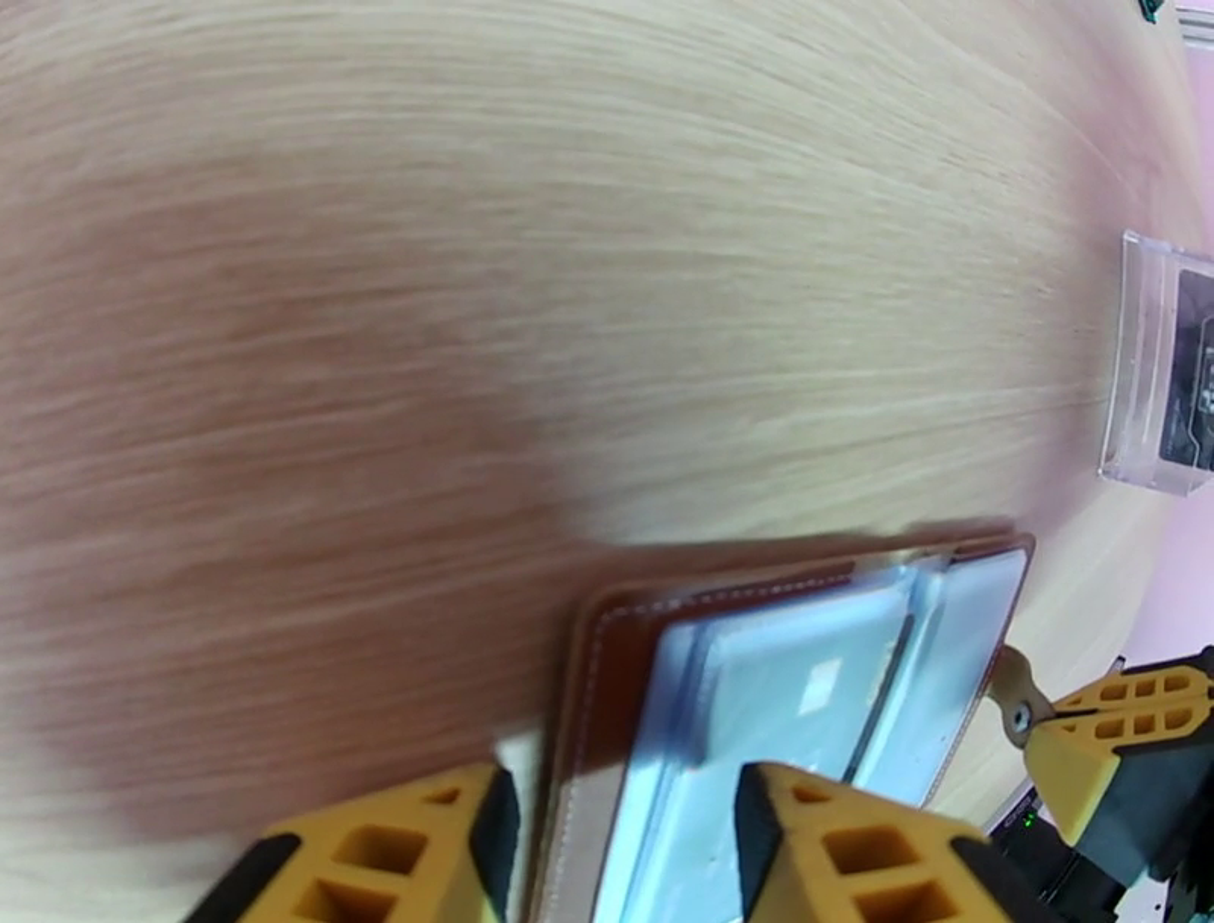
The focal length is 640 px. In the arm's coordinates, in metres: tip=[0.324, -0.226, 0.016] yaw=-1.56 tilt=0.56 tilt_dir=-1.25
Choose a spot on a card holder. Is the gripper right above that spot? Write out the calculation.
Card holder: at (788, 683)
Where the gripper would land: (620, 778)
Offset right in the image ≈ 0.031 m
Offset up in the image ≈ 0.008 m
Image right, in the arm's axes = (cos(yaw), sin(yaw)) = (cos(-1.56), sin(-1.56)) = (0.011, -1.000)
Image up, in the arm's axes = (-sin(yaw), cos(yaw)) = (1.000, 0.011)
Move = offset right * image right + offset up * image up = 0.031 * (0.011, -1.000) + 0.008 * (1.000, 0.011) = (0.008, -0.031) m
New position = tip + move = (0.324, -0.226) + (0.008, -0.031) = (0.332, -0.257) m
Distance to move = sqrt(0.008^2 + (-0.031)^2) = 0.032 m
Lined up (within 0.02 m)? 0.032 >= 0.02, so no
